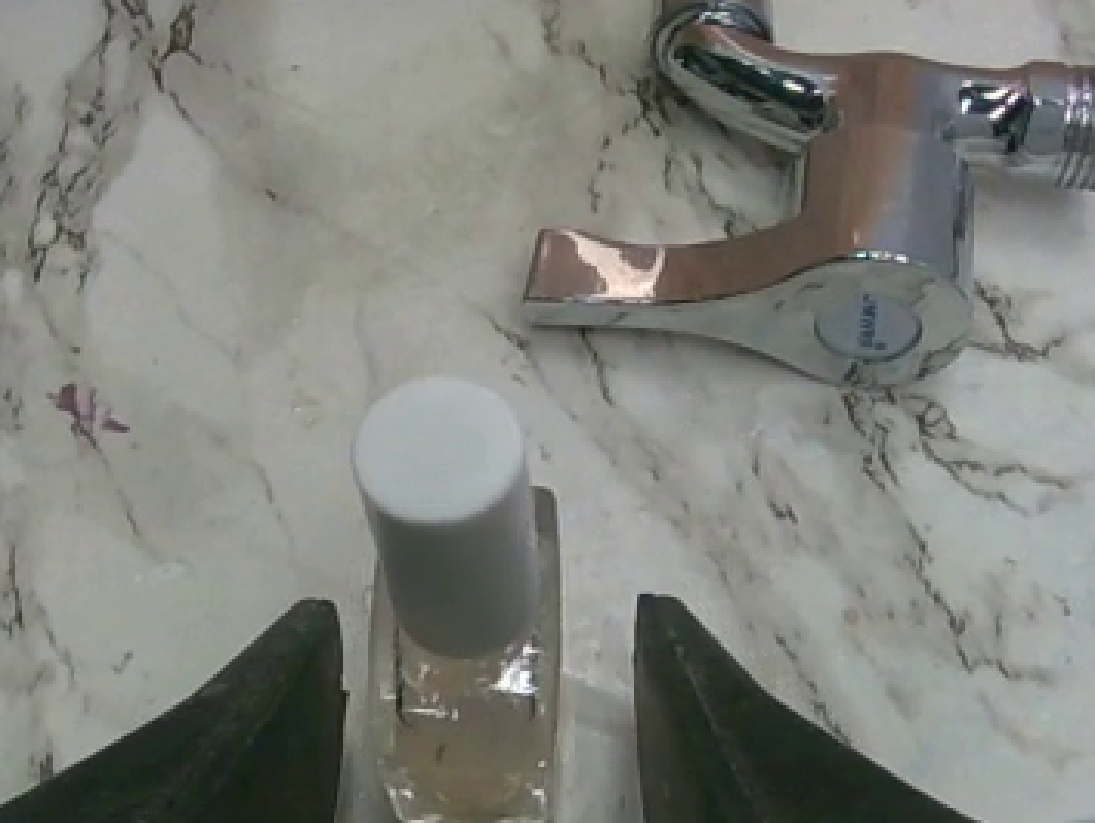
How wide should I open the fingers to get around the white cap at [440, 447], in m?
0.014 m
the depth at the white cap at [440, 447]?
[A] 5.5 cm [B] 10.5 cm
[B] 10.5 cm
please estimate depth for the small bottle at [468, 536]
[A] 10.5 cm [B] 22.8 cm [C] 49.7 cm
[A] 10.5 cm
